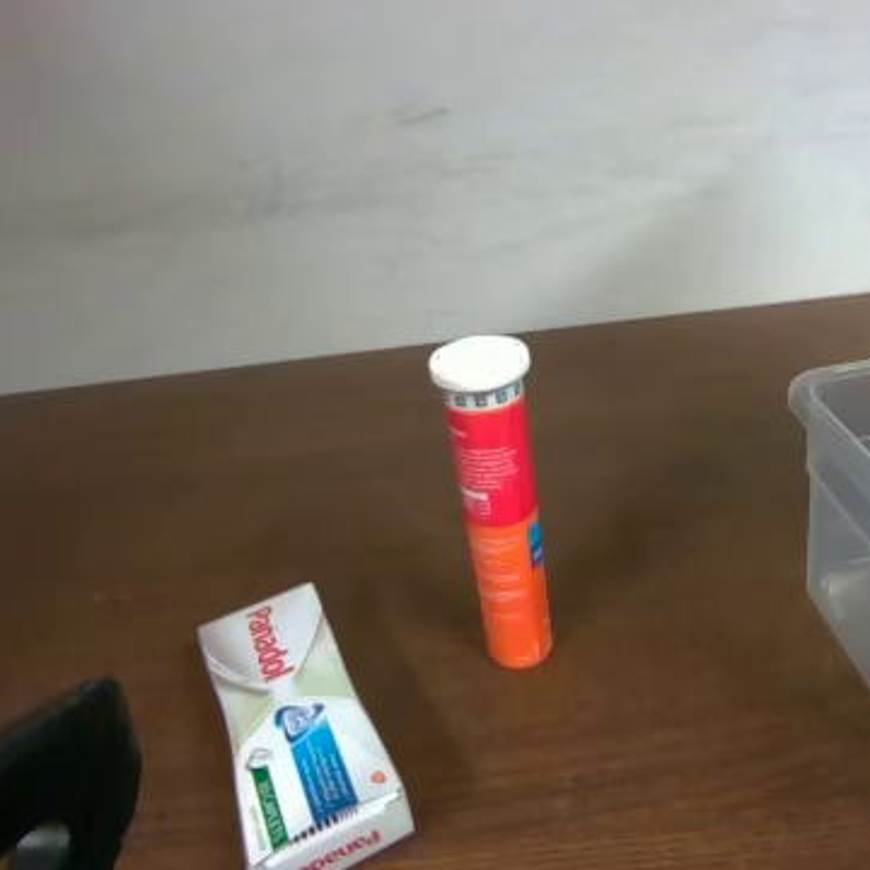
So is the box at (x=317, y=784) left of the fingers, or right of them?
A) right B) left
B

So is the white cap at (x=479, y=363) left of the fingers, or right of them?
A) right B) left
B

how far do the fingers have to go forward to get to the white cap at (x=479, y=363)
A) 18 centimetres B) 51 centimetres C) 30 centimetres D) 85 centimetres
A

What is the remaining forward travel for the fingers to reach the box at (x=317, y=784)?
A) 17 centimetres B) 7 centimetres C) 10 centimetres D) 27 centimetres
C

